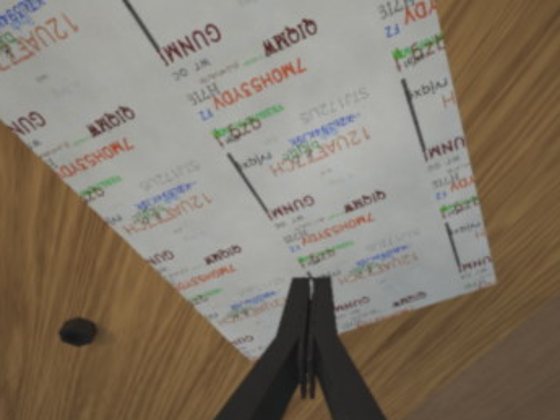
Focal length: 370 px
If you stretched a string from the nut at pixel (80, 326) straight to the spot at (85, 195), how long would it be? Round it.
4 inches
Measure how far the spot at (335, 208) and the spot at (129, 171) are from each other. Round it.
5 inches
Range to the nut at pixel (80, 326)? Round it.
11 inches
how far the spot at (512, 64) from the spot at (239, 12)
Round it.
5 inches
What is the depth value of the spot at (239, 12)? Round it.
7 inches
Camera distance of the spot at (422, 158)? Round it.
8 inches
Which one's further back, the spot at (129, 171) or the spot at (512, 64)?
the spot at (129, 171)
